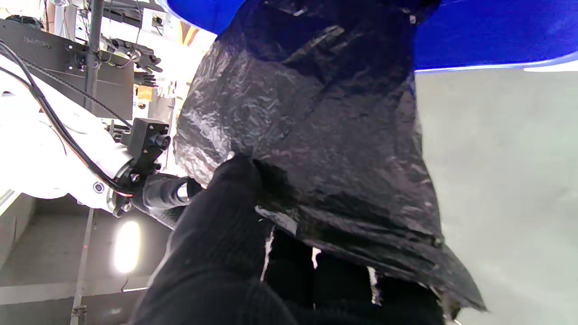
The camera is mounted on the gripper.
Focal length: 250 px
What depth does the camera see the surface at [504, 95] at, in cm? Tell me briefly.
The distance from the camera to the surface at [504, 95] is 41.9 cm.
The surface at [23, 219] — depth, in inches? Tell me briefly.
Relative to the camera, the surface at [23, 219] sits at a depth of 140.8 in.
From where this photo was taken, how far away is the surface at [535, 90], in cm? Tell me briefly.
The camera sees the surface at [535, 90] at a depth of 38.9 cm.
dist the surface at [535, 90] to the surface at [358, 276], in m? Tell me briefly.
From the surface at [535, 90] to the surface at [358, 276] it is 0.505 m.
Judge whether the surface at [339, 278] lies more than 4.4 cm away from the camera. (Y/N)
Y.
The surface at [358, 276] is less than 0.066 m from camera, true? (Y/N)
N.
